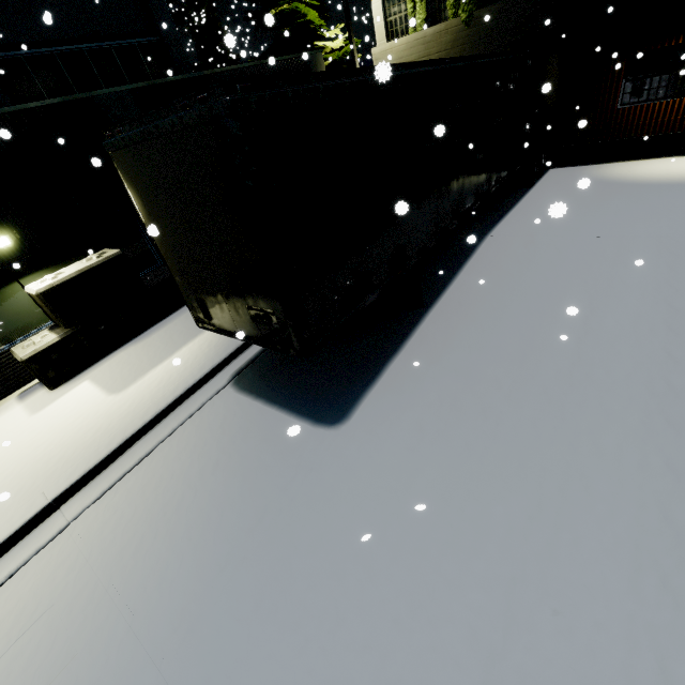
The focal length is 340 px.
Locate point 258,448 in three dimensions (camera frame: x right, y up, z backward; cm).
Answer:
(-128, -162, -522)

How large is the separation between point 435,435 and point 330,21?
38447 mm

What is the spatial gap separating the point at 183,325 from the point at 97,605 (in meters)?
5.90

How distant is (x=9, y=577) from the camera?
4496mm

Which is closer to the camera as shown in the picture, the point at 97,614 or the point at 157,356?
the point at 97,614

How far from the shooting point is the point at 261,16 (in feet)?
49.1

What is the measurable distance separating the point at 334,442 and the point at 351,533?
131 centimetres

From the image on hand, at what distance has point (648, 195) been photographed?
9.39m

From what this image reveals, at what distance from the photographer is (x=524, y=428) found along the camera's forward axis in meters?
4.43

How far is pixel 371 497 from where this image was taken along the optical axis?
4.18 meters

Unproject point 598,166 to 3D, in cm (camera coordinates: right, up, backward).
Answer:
(978, 672, -1307)

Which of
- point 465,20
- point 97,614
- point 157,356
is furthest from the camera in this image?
point 465,20

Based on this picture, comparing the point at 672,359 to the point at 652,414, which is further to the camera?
the point at 672,359

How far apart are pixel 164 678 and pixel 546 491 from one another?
427 cm

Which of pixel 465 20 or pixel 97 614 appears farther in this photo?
pixel 465 20

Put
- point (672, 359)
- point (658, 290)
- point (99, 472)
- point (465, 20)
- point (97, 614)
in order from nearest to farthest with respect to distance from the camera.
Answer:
point (97, 614), point (672, 359), point (99, 472), point (658, 290), point (465, 20)

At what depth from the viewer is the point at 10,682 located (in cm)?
355

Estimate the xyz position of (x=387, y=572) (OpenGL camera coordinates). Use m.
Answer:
(0.47, -2.36, -3.52)

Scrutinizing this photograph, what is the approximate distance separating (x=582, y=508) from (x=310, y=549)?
9.61 ft

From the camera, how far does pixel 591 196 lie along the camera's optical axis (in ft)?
33.6

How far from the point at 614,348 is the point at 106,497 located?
797cm

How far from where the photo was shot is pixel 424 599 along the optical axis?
3.26m

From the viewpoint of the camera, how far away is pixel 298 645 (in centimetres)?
322
